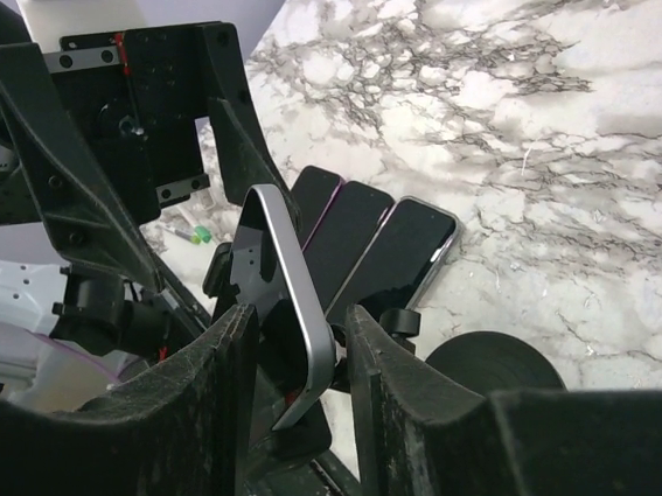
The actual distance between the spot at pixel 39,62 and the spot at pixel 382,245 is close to 30.9 cm.
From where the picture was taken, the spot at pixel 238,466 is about 10.8 cm away.
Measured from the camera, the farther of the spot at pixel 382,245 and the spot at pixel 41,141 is the spot at pixel 382,245.
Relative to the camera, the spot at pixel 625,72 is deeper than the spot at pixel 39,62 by 18.4 cm.
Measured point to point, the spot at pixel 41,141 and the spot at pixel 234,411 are 15.2 cm apart.
